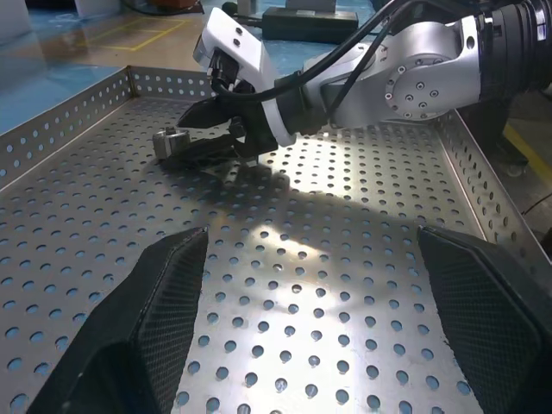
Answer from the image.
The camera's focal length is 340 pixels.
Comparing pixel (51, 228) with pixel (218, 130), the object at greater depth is pixel (218, 130).
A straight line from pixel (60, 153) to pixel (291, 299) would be 11.1in long.
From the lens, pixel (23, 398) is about 6.2in away.
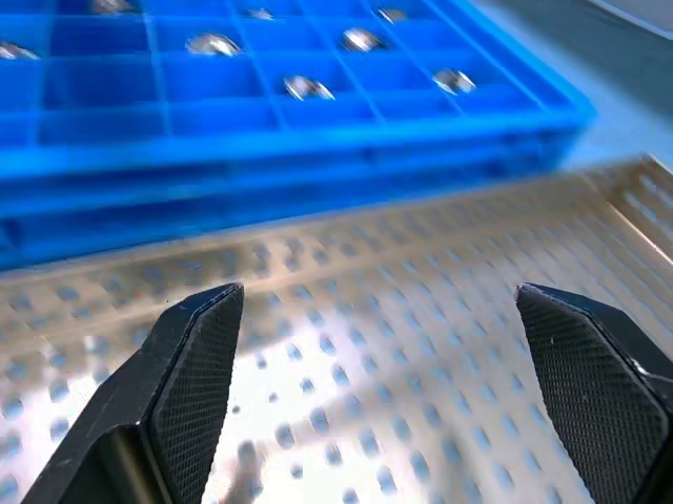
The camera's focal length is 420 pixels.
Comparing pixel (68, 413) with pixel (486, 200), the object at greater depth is pixel (486, 200).
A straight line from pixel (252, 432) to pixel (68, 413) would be 2.6in long.
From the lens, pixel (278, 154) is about 7.0in away.
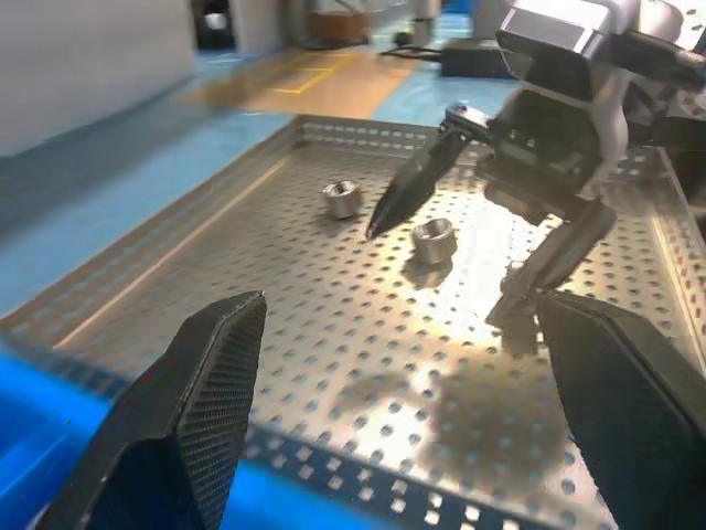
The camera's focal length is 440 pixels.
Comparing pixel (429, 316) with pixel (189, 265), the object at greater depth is pixel (189, 265).
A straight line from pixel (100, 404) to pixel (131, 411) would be 5.8in long.
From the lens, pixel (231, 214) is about 16.6in away.
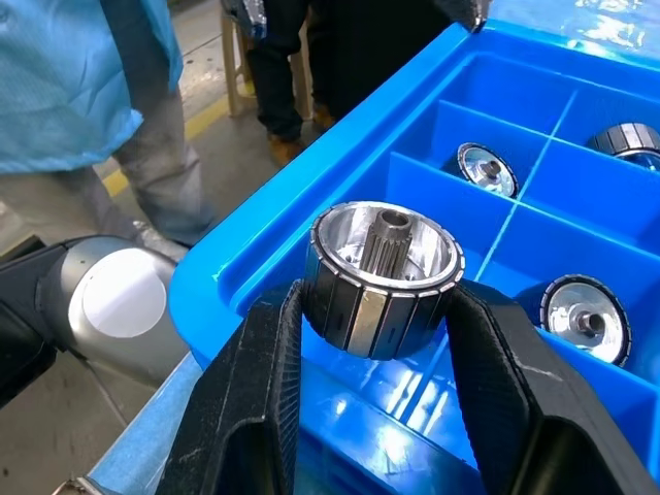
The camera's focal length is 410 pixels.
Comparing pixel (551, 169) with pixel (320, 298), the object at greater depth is pixel (551, 169).
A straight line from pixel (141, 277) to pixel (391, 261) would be 8.9in long.
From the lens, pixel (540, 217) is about 6.1in away.
